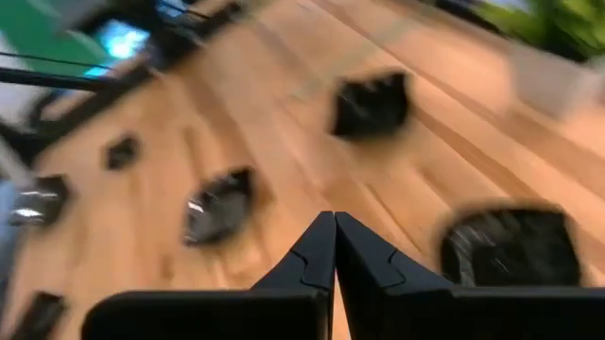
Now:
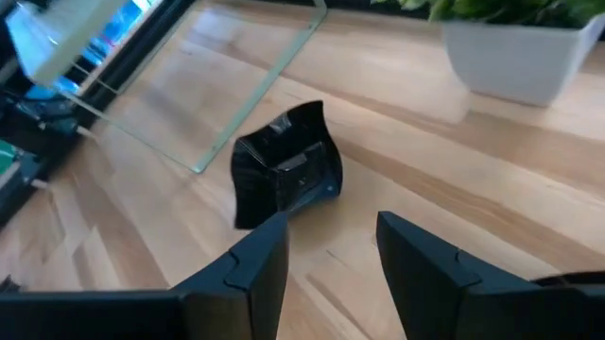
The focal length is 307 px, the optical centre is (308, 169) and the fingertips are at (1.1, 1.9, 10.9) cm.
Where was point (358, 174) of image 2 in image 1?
[419, 129]
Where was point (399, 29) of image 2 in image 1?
[479, 38]
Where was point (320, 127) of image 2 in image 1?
[400, 91]
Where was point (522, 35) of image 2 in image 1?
[558, 66]
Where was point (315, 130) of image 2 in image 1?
[395, 92]
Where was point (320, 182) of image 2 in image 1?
[386, 125]
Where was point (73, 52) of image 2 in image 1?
out of view
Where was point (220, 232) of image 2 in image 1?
[305, 142]
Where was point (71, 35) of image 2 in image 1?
out of view
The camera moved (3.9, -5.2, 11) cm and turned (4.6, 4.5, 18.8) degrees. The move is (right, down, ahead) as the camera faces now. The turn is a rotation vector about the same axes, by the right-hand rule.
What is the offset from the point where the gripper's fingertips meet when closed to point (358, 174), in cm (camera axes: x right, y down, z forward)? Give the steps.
Match in image 1: (419, 129)
Lens distortion: small
Corrected for the turn = (419, 129) rotated by (-4.6, -4.5, -18.8) degrees = (378, 126)
Parallax in y = 126 − 174 = -48 px
Pixels from centre = 126 − 169 = -43 px
Depth = (focal length × move down − pixels from centre × move ahead) ÷ parallax = (307 × (-5.2) − (-43) × 11) ÷ (-48) = (-1596.4 − (-473)) ÷ (-48) = -1123.4 ÷ (-48) = 23.4 cm
Right of the camera = (x − centre x) × depth ÷ focal length = (358 − 308) × 23.4 ÷ 307 = 3.8 cm
Down from the camera = (y − centre y) × depth ÷ focal length = (174 − 169) × 23.4 ÷ 307 = 0.4 cm
Offset = (right, down, depth) − fingertips = (3.8, 0.4, 23.4) − (1.1, 1.9, 10.9) = (2.7, -1.5, 12.5) cm
Between the fingers? no
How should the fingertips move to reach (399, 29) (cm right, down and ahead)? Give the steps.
Match in image 1: (479, 38)
Lens distortion: small
Corrected for the turn = (479, 38) rotated by (-4.6, -4.5, -18.8) degrees = (401, 29)
Parallax in x = 401 − 399 = 2 px, too small to triangulate
Depth ≈ 27.5 cm
Right of the camera ≈ 8.2 cm
Down from the camera ≈ -12.7 cm
Offset = (right, down, depth) − fingertips = (8.2, -12.7, 27.5) − (1.1, 1.9, 10.9) = (7.1, -14.6, 16.6) cm
Between the fingers? no
